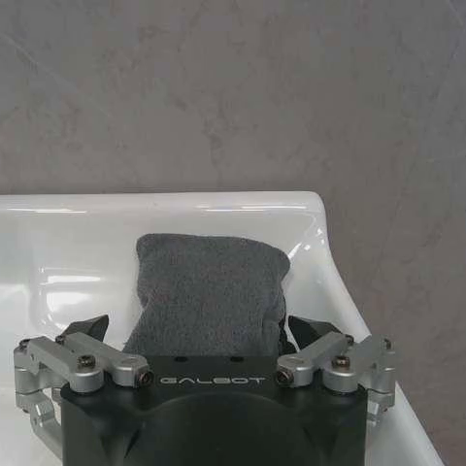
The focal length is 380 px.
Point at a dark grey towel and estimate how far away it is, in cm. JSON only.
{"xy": [210, 291], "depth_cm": 22.8}
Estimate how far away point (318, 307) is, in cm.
23.1
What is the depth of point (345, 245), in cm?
32.3
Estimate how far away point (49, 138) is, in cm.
26.2
